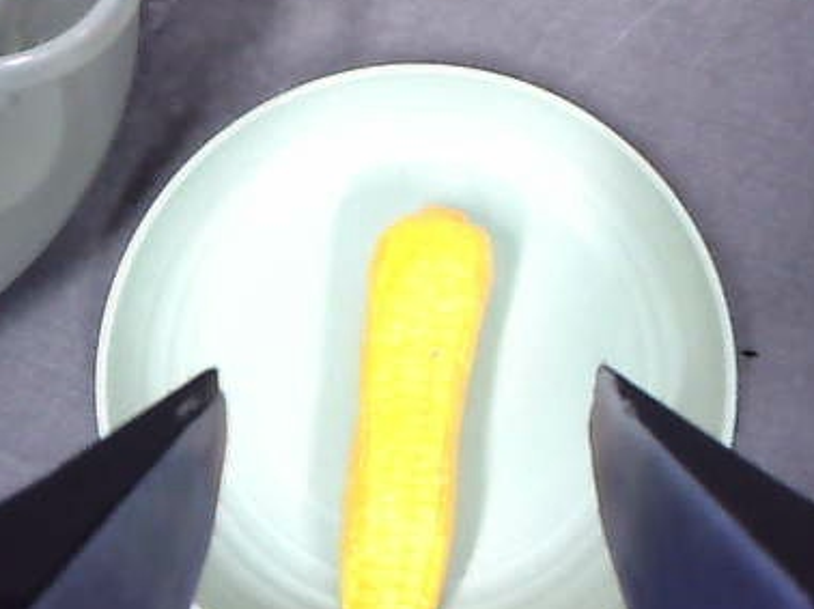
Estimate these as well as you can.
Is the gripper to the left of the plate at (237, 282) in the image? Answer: No.
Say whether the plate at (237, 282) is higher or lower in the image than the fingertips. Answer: Higher.
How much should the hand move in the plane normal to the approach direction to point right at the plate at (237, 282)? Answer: Left 5.9 cm; down 7.1 cm.
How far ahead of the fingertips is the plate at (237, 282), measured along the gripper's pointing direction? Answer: Around 19.2 cm.
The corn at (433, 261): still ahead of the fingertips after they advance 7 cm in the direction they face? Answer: Yes.
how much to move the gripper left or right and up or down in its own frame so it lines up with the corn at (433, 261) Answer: Right 0.6 cm; down 5.0 cm.
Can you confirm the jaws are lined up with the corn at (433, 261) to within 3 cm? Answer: No.
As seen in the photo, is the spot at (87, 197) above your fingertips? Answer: Yes.
